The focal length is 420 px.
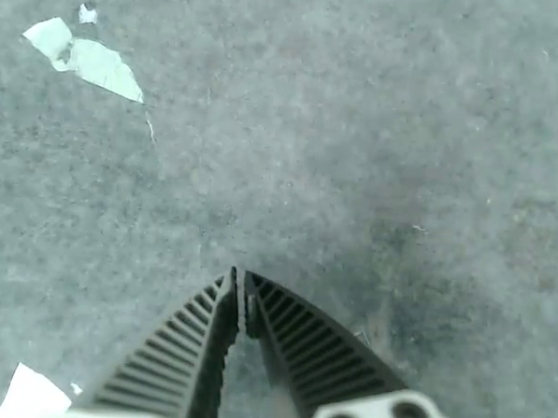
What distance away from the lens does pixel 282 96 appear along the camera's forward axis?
0.568 ft

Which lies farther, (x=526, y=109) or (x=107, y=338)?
(x=526, y=109)

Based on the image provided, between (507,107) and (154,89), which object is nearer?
(154,89)

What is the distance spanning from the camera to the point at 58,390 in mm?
137

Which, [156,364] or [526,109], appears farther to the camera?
[526,109]

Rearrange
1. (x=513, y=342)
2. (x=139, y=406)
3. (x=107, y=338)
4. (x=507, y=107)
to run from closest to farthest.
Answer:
1. (x=139, y=406)
2. (x=107, y=338)
3. (x=513, y=342)
4. (x=507, y=107)

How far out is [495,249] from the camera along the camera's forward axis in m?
0.171

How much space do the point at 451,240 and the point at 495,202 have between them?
26 millimetres

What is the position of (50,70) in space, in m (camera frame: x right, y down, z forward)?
(-0.088, -0.053, 0.161)

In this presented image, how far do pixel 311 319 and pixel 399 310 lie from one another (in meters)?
0.068

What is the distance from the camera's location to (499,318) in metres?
0.165

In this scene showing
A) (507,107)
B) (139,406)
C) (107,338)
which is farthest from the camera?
(507,107)

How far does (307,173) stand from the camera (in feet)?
0.549

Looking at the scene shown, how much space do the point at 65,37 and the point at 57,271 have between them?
0.091 m

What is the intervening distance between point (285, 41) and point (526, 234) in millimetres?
128

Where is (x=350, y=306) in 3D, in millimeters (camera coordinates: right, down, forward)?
(26, 36, 158)

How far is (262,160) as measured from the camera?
0.166m

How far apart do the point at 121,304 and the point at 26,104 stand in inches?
3.26

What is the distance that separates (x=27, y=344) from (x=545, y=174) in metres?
0.210

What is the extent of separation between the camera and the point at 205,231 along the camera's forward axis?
0.512ft

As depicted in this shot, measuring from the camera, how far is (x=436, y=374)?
15.7 centimetres

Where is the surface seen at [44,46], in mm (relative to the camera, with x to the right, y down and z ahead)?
(-91, -63, 163)

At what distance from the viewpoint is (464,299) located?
165 mm
